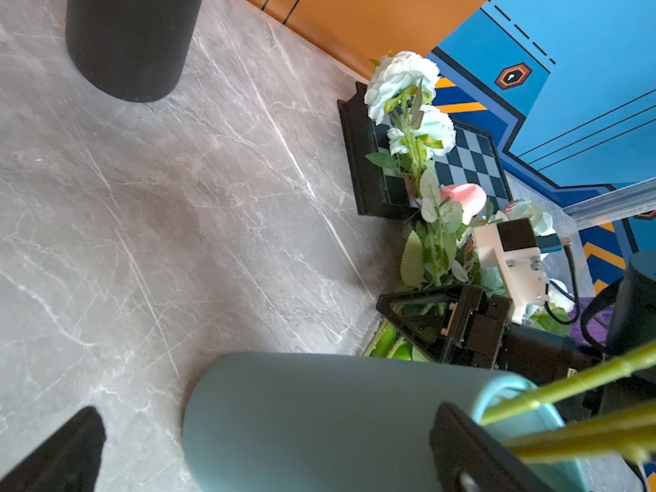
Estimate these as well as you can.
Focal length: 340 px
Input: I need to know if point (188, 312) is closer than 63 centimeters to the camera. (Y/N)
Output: Y
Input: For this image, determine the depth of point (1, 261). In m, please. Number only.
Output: 0.197
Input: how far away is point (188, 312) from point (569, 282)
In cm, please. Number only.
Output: 74.8
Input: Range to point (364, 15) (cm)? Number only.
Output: 47.2
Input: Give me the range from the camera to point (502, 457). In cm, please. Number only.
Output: 8.4
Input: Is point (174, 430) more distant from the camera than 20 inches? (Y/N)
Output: N
